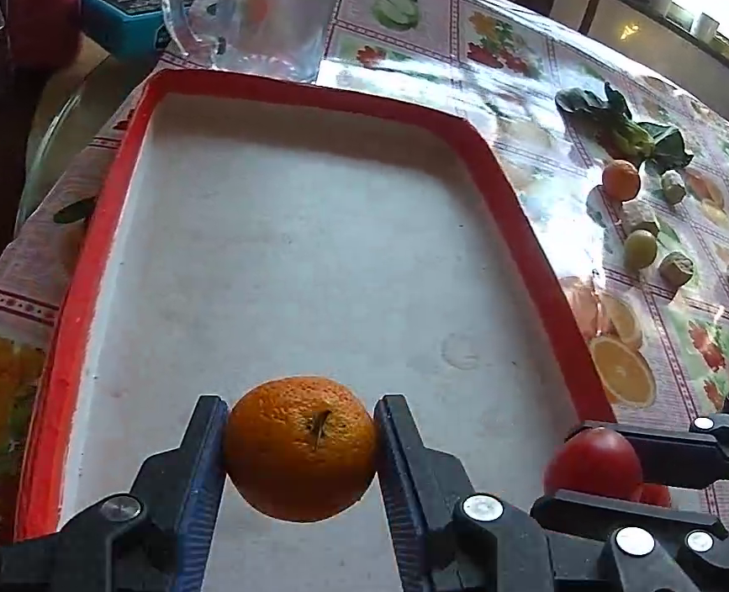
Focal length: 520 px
Range to the green fruit at (642, 246)?
[A] 0.198 meters [B] 0.076 meters [C] 0.319 meters [D] 0.122 meters
=> [C] 0.319 meters
What's the depth of the red-rimmed tray at (527, 246) in this frame?
[A] 1.374 meters [B] 0.788 meters [C] 0.259 meters [D] 0.452 meters
=> [C] 0.259 meters
How far into the scene is the point at (274, 166), counting from the camera?
[A] 0.162 meters [B] 0.807 meters [C] 0.472 meters [D] 0.276 meters
=> [D] 0.276 meters
Is the distance from the camera to the point at (219, 377) greater than the distance to the point at (504, 518)?
[A] Yes [B] No
=> [A] Yes
